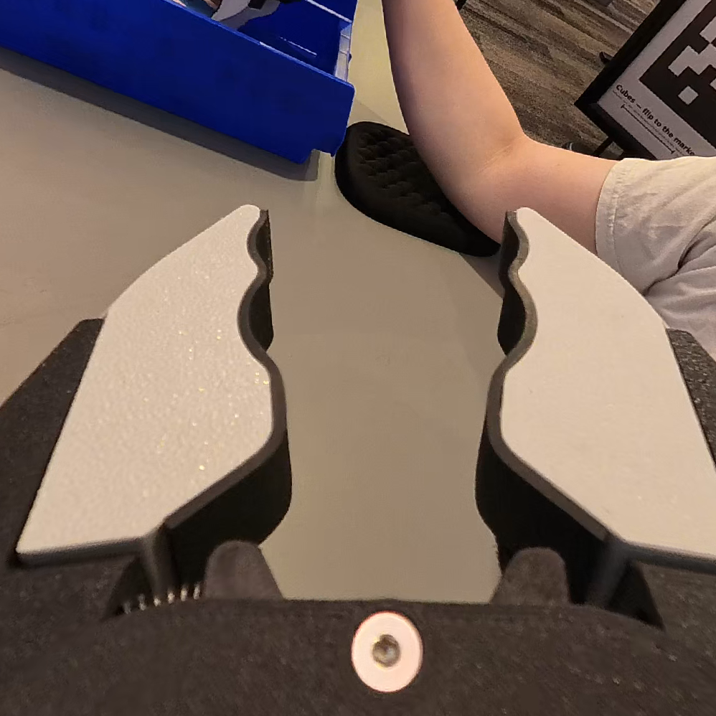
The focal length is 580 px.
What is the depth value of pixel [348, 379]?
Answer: 41.3 cm.
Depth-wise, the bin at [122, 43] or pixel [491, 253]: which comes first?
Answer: The bin at [122, 43].
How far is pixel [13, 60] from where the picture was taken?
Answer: 40.7 cm.
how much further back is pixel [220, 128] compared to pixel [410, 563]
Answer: 8.5 cm.
